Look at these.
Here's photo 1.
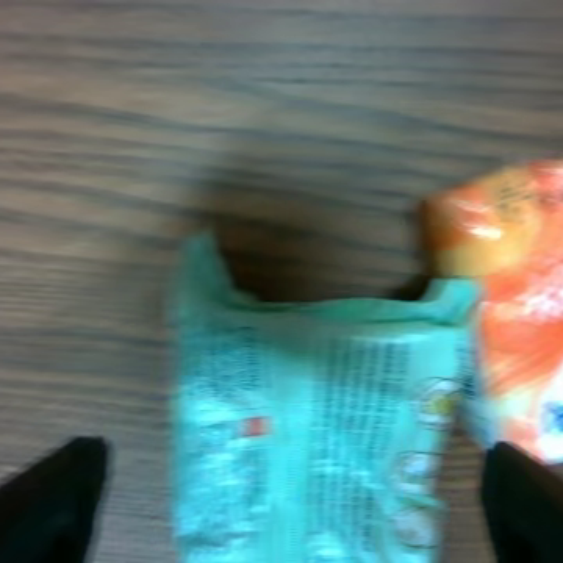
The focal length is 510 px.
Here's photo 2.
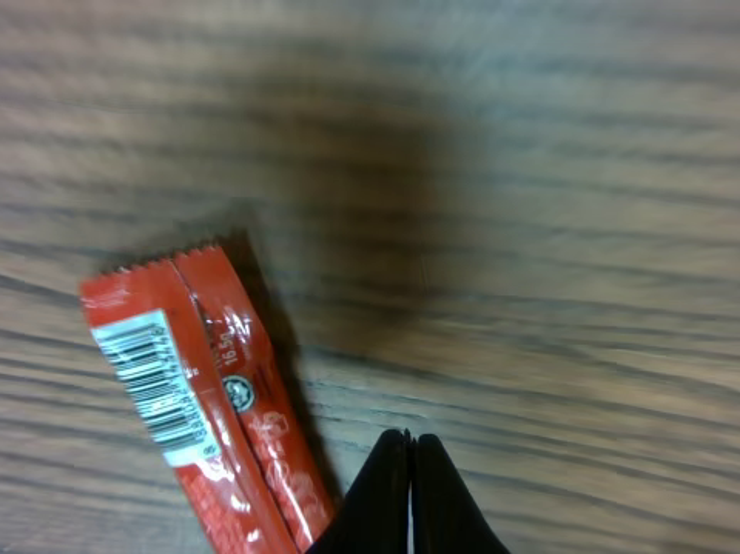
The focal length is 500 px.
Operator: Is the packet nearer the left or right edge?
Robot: left
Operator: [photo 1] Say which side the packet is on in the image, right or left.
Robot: right
